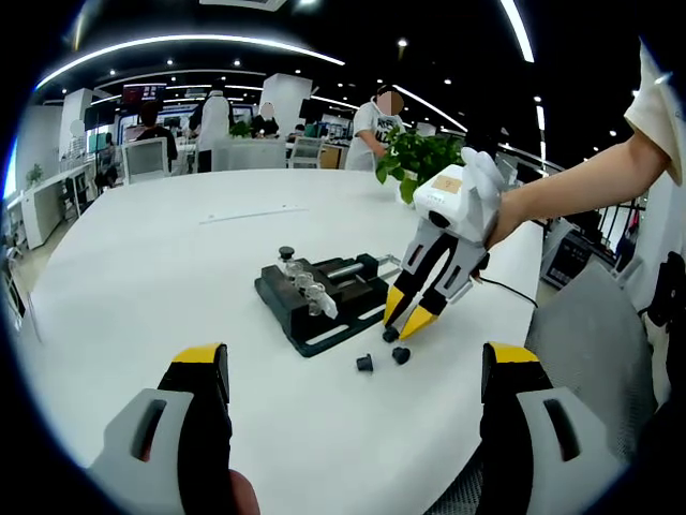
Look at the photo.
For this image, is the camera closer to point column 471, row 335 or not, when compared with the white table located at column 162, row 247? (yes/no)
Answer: yes
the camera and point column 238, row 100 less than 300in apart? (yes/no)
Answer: yes
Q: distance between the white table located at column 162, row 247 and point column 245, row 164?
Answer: 43.9in
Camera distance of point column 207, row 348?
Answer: 3.4in
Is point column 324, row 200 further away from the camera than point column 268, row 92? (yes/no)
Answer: no
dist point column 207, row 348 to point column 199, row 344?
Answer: 5.6in
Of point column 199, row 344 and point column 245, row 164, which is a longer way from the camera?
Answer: point column 245, row 164
